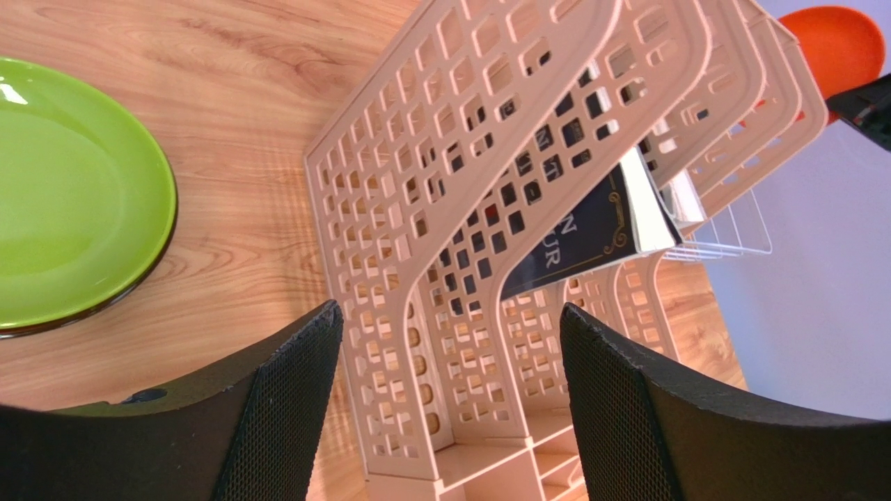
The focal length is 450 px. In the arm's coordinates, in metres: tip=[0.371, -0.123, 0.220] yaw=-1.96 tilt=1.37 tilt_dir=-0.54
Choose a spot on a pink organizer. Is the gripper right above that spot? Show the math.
Pink organizer: pixel (470, 209)
Spot straight below the gripper: (271, 389)
Offset right in the image ≈ 0.036 m
Offset up in the image ≈ 0.069 m
Image right, in the arm's axes = (cos(yaw), sin(yaw)) = (cos(-1.96), sin(-1.96)) = (-0.379, -0.925)
Image up, in the arm's axes = (-sin(yaw), cos(yaw)) = (0.925, -0.379)
Move = offset right * image right + offset up * image up = 0.036 * (-0.379, -0.925) + 0.069 * (0.925, -0.379) = (0.050, -0.059) m
Goal = tip + move = (0.371, -0.123) + (0.050, -0.059) = (0.421, -0.182) m
Length of the move = sqrt(0.050^2 + (-0.059)^2) = 0.077 m
Lined up (within 0.02 m)? 0.077 >= 0.02, so no
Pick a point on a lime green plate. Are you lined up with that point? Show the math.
Lime green plate: pixel (73, 188)
Spot straight below the gripper: (271, 389)
Offset right in the image ≈ -0.135 m
Offset up in the image ≈ 0.096 m
Image right, in the arm's axes = (cos(yaw), sin(yaw)) = (cos(-1.96), sin(-1.96)) = (-0.379, -0.925)
Image up, in the arm's axes = (-sin(yaw), cos(yaw)) = (0.925, -0.379)
Move = offset right * image right + offset up * image up = -0.135 * (-0.379, -0.925) + 0.096 * (0.925, -0.379) = (0.140, 0.088) m
Goal = tip + move = (0.371, -0.123) + (0.140, 0.088) = (0.511, -0.035) m
Length of the move = sqrt(0.140^2 + 0.088^2) = 0.165 m
Lined up (within 0.02 m)? 0.165 >= 0.02, so no
